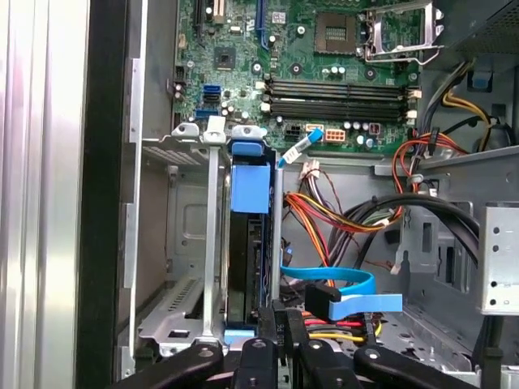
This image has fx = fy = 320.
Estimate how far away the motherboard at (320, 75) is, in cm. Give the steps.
Actual size ~ 24.5 cm
Endpoints: (174, 73), (418, 77)
Apparent size = sqrt((418 - 174)**2 + (77 - 73)**2) = 244 px
Distance from the camera = focal length * actual size / apparent size = 320 * 24.5 / 244 = 32.1 cm
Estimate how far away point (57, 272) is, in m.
0.34
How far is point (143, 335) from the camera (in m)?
0.18
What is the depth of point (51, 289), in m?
0.34
